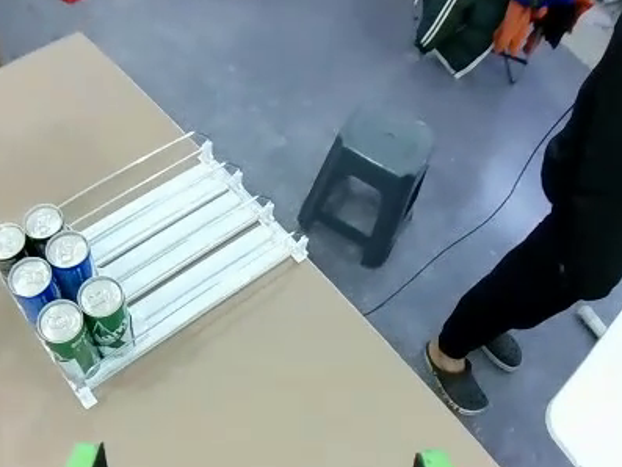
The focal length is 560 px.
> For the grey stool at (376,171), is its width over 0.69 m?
nope
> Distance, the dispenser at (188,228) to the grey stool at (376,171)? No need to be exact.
90 cm
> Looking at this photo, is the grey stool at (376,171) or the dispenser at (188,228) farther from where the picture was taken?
the grey stool
